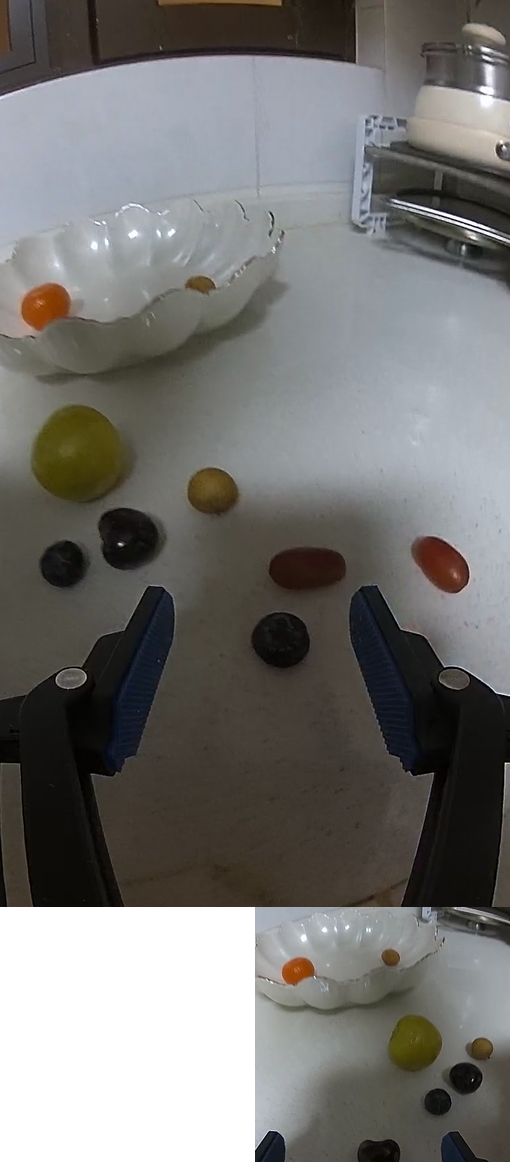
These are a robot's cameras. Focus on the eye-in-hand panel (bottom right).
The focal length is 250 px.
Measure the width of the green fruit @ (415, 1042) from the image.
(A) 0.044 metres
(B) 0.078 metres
(A)

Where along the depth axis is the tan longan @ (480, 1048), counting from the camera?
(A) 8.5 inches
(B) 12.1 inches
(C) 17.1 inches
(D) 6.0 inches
(A)

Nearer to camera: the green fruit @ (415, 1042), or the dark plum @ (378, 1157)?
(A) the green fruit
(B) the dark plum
(B)

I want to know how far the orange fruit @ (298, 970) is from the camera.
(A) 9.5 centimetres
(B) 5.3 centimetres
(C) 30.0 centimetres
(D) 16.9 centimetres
(C)

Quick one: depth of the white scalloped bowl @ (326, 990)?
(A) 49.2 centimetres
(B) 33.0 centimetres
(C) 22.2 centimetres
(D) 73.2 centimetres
(C)

